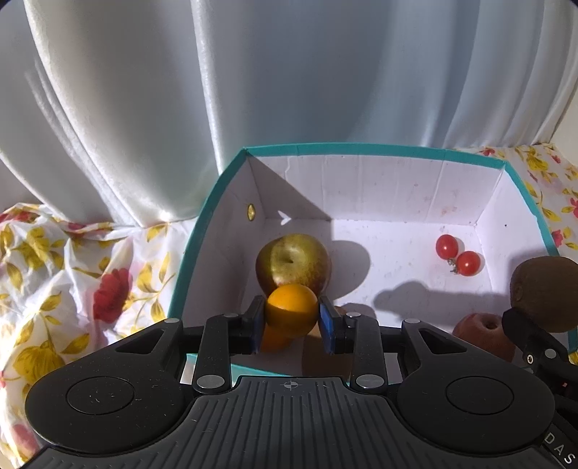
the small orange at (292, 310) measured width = 27 mm
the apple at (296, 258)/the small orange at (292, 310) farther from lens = the apple
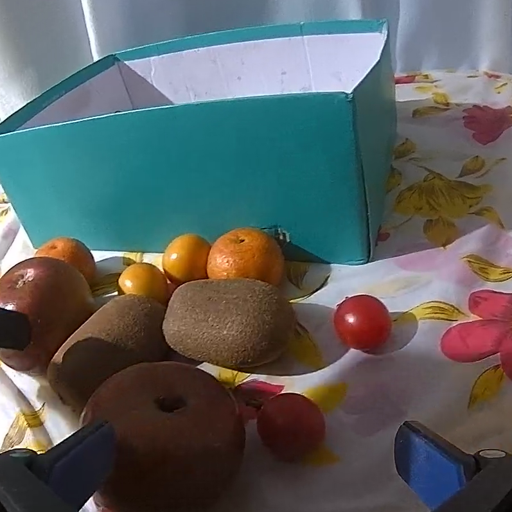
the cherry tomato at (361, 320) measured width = 27 mm
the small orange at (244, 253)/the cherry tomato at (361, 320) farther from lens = the small orange
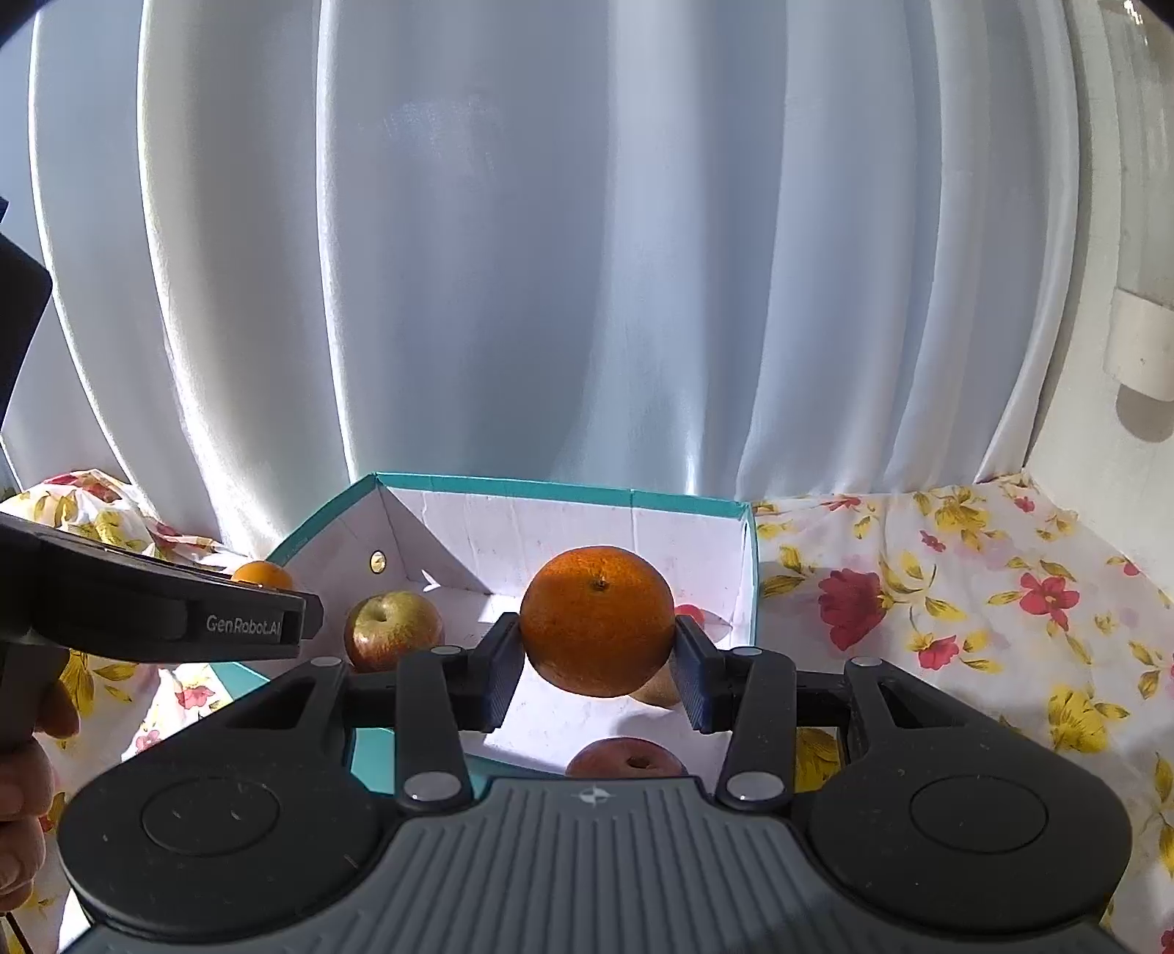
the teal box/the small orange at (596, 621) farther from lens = the teal box
